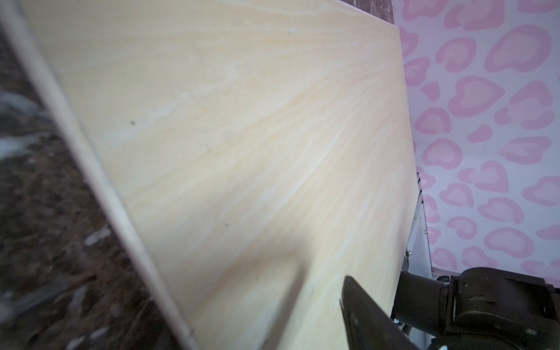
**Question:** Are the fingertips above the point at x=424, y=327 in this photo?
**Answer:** yes

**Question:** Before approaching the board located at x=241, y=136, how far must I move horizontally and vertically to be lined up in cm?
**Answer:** left by 1.2 cm; up by 6.6 cm

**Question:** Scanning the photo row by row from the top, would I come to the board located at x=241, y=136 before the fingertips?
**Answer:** yes

